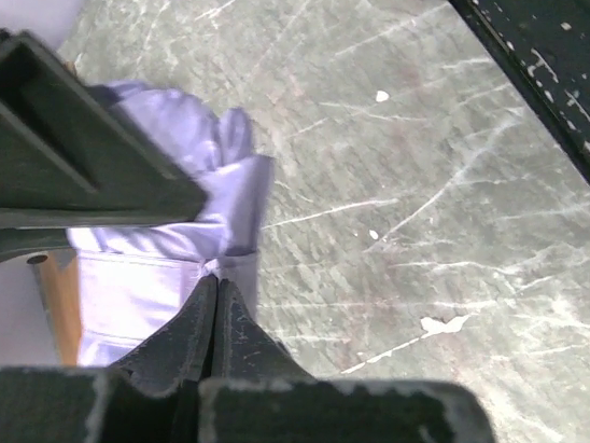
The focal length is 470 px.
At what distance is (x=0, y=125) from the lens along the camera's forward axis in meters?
0.143

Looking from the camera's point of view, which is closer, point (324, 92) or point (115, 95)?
point (115, 95)

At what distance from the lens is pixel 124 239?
0.519 feet

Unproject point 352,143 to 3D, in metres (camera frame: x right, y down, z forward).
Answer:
(0.045, -0.062, 0.386)

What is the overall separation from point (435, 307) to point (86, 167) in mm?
272

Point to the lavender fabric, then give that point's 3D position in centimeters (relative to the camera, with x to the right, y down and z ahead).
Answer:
(154,288), at (-5.0, 2.4, 16.0)

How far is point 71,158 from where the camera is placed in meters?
0.149

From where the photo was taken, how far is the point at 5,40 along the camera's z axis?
0.147 metres

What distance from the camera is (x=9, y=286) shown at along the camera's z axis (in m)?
0.704

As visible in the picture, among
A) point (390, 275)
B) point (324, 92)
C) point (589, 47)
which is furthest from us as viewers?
point (324, 92)

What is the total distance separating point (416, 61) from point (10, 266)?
2.290 ft

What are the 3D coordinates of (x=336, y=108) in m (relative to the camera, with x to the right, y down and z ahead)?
(0.033, -0.094, 0.395)

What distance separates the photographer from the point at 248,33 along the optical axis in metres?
0.454

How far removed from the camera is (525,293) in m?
0.312

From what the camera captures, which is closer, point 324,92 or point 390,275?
point 390,275

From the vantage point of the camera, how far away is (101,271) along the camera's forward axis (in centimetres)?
16.1

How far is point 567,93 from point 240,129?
229 mm

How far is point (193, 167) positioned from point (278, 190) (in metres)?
0.272
